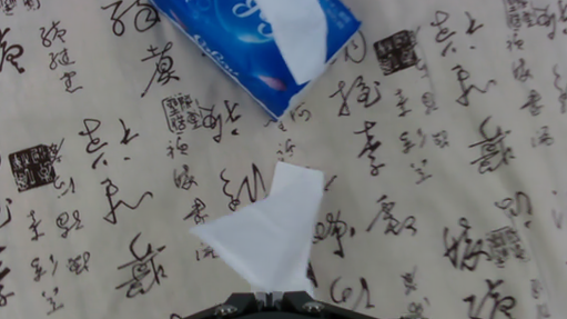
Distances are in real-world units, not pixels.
What's the distance between pixel (23, 159) and pixel (292, 149)?
distance from pixel (23, 159) to pixel (292, 149) is roughly 8 in

Pixel (338, 212) and pixel (546, 5): distance?
Going straight from pixel (338, 212) to pixel (546, 5) covers 10 in.

Using depth, how far is pixel (404, 121) from pixel (117, 130)?
Measured in 3D, the distance from pixel (404, 121) to pixel (117, 130) is 9 in.

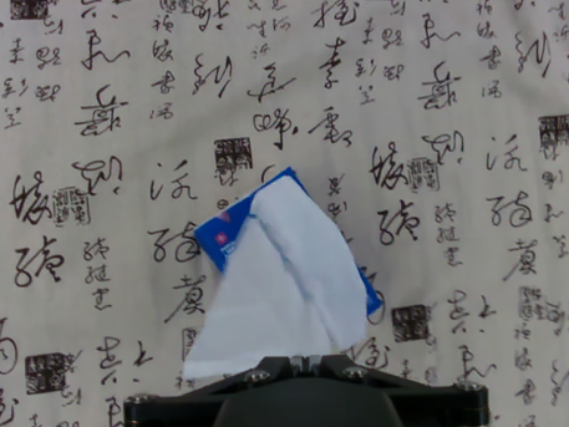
What's the distance between pixel (412, 264) and pixel (191, 62)?
distance from pixel (412, 264) to pixel (191, 62) is roughly 10 in

Pixel (106, 359) and pixel (478, 64): distance?
Going straight from pixel (106, 359) to pixel (478, 64) covers 16 in.

Using depth, how far is pixel (227, 25) from pixel (208, 133)?
Measured in 3D, the distance from pixel (227, 25) to pixel (208, 133) is 4 in.

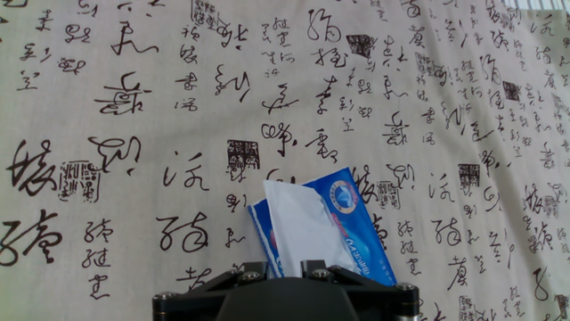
What's the distance between pixel (537, 266) and pixel (108, 176)?
distance from pixel (537, 266) to pixel (108, 176) is roughly 20 in

Pixel (360, 246) and pixel (509, 55): distance?
Going straight from pixel (360, 246) to pixel (509, 55) covers 19 in.

Using depth, how far is pixel (386, 98) from pixel (482, 182)?
Measured in 3D, the distance from pixel (386, 98) to pixel (482, 182) is 7 in.

